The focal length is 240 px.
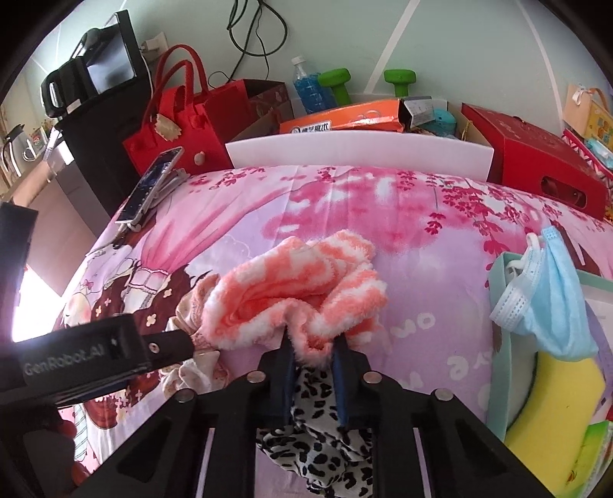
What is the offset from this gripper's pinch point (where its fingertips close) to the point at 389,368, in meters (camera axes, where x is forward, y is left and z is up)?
(0.000, -0.047, -0.023)

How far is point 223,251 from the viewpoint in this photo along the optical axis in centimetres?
21.6

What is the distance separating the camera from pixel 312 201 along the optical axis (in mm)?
237

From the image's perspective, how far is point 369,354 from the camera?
0.138 metres

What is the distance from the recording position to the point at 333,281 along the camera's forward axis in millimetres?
132

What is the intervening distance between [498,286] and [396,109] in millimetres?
235

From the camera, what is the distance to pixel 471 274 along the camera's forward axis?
0.156m

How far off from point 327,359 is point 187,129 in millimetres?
458

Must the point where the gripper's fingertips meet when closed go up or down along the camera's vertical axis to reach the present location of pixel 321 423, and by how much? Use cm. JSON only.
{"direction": "down", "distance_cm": 2.6}

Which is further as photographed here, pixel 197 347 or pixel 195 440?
pixel 197 347

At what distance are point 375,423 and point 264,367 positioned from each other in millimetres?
49

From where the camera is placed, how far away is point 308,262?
124 millimetres

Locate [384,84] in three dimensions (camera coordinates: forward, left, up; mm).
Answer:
(412, -176, 447)

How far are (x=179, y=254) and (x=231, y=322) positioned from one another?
16.3 centimetres

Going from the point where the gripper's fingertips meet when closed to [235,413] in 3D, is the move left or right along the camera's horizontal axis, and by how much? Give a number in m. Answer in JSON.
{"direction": "left", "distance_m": 0.024}

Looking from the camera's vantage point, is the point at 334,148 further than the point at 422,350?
Yes

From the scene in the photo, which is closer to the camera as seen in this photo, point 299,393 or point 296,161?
point 299,393

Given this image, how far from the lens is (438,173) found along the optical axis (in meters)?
0.254

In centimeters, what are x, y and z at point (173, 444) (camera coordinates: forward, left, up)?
(4.3, 3.7, -4.7)

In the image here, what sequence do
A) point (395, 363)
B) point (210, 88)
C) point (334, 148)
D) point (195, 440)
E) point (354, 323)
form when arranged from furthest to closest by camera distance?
point (210, 88) > point (334, 148) > point (395, 363) > point (354, 323) > point (195, 440)

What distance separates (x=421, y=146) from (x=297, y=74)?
0.381 m

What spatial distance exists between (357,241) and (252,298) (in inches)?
3.75

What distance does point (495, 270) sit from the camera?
13.3 centimetres

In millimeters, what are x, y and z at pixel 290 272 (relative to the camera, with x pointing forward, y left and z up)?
(120, 10, -1)

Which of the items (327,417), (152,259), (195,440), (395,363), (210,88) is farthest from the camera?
(210,88)

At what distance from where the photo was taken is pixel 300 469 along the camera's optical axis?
75 millimetres

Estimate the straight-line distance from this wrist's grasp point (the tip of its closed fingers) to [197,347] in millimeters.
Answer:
73
